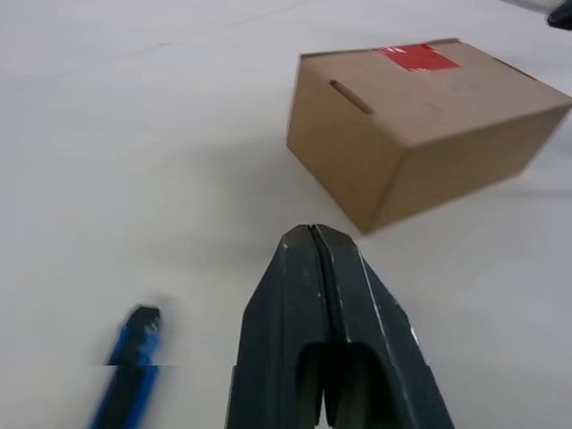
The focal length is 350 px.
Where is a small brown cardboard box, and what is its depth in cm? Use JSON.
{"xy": [402, 129], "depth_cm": 15.4}
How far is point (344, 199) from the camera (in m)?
0.194
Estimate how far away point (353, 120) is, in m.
0.169
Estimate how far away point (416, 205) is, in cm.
19.1
